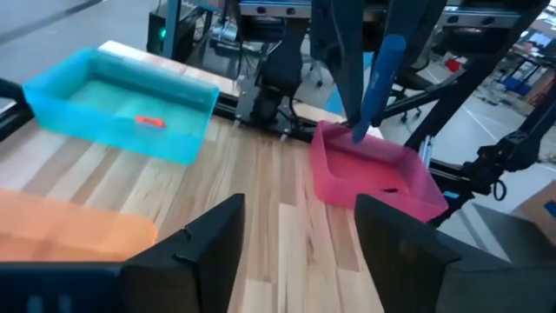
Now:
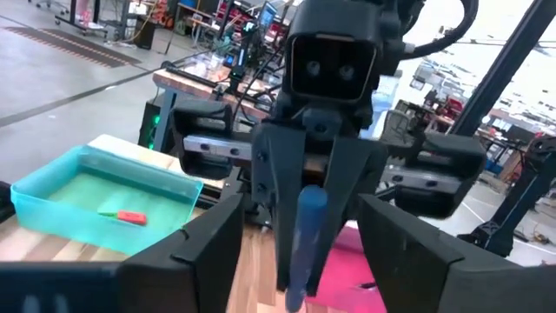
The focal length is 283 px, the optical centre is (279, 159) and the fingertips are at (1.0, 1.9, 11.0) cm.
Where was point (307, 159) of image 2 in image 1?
[364, 10]
